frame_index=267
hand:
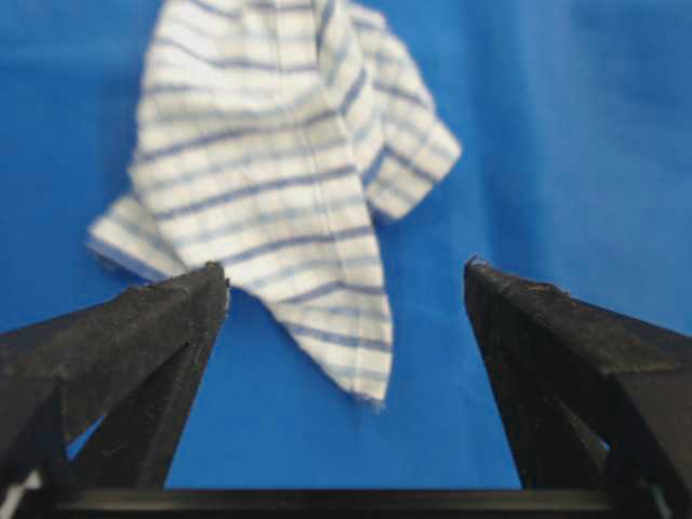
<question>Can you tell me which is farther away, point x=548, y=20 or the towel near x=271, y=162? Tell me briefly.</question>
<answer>point x=548, y=20</answer>
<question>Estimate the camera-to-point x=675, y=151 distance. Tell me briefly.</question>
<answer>About 37.1 cm.</answer>
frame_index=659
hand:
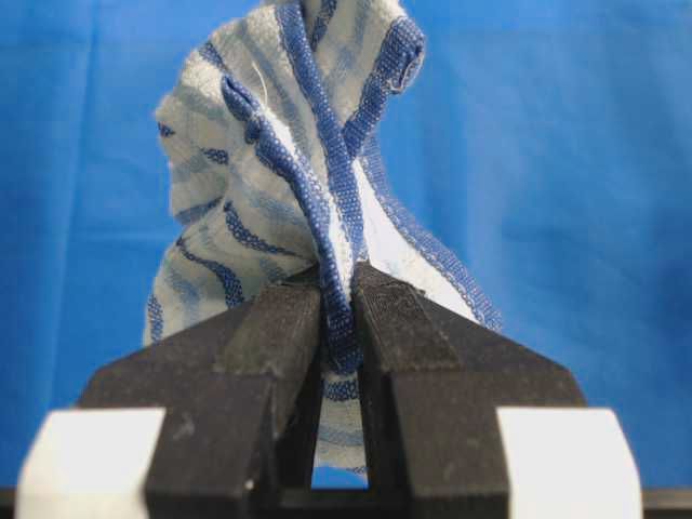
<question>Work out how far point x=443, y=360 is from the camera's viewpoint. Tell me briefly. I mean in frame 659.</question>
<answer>Approximately 9.6 cm.</answer>
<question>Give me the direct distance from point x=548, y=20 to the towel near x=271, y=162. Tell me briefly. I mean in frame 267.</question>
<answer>It comes to 18.2 cm.</answer>
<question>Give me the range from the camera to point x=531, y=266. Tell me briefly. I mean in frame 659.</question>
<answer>Around 51.8 cm.</answer>
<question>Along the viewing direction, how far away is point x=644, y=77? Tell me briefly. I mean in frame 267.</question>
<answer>About 38.1 cm from the camera.</answer>
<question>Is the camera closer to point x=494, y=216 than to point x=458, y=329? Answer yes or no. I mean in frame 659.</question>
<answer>No</answer>
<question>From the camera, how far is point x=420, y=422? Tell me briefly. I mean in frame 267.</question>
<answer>Around 34.6 cm.</answer>
